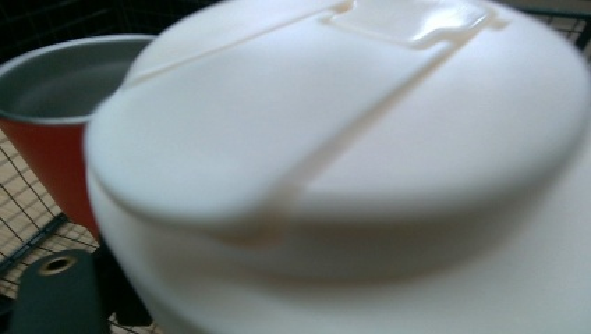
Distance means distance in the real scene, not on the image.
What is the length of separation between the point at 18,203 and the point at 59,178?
0.20 m

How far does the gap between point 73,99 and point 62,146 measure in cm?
6.8

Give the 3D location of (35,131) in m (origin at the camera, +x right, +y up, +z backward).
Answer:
(-0.086, 0.012, -0.100)

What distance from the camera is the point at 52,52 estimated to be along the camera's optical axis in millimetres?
145

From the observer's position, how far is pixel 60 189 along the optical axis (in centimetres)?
11.9

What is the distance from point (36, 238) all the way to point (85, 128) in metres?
0.20

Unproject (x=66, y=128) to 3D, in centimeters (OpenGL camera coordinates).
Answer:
(-7.6, 1.3, -9.9)

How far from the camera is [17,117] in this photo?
0.328 feet

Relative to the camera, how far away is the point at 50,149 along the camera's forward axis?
0.10 m

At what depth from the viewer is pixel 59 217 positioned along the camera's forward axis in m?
0.24

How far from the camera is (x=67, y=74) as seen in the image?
15.2 centimetres

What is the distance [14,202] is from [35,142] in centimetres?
21.7

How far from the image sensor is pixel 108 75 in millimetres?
163

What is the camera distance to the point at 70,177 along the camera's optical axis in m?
0.11

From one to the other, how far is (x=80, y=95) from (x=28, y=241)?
0.14 metres

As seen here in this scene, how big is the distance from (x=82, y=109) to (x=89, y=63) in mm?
24

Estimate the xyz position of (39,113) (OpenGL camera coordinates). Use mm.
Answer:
(-119, 25, -140)

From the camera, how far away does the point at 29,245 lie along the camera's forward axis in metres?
0.22
